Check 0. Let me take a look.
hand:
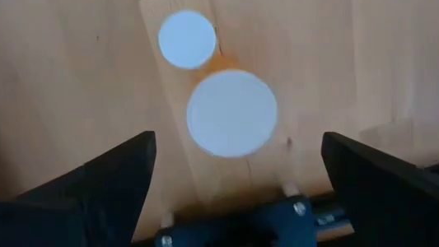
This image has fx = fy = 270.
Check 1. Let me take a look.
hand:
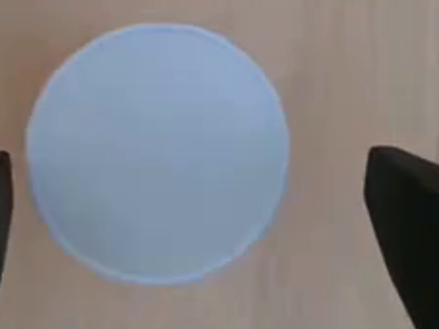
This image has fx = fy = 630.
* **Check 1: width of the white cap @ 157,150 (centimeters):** 4
